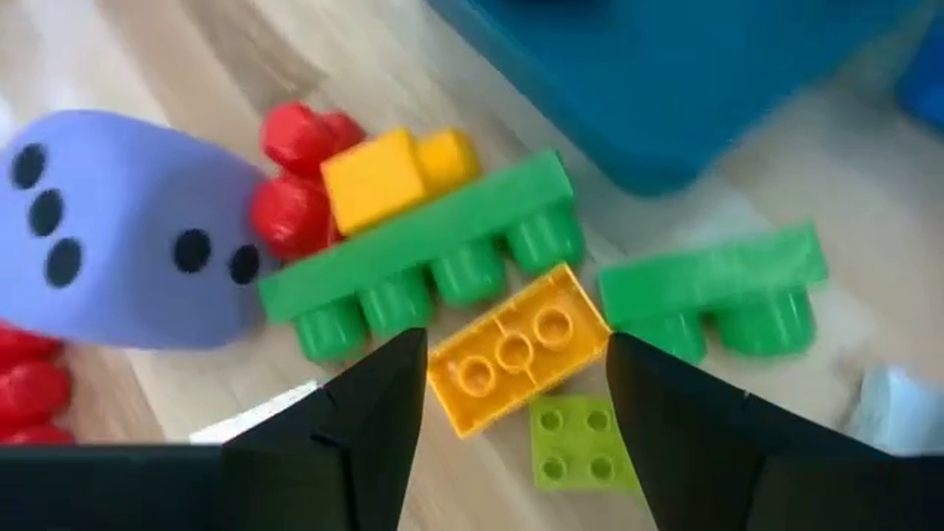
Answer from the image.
Reading the picture as a north-up map, is the long green brick at 525,189 further north than the orange brick at 536,339?
Yes.
Scanning the photo from top to bottom, which of the orange brick at 536,339 or the long green brick at 525,189 would you reach first?
The long green brick.
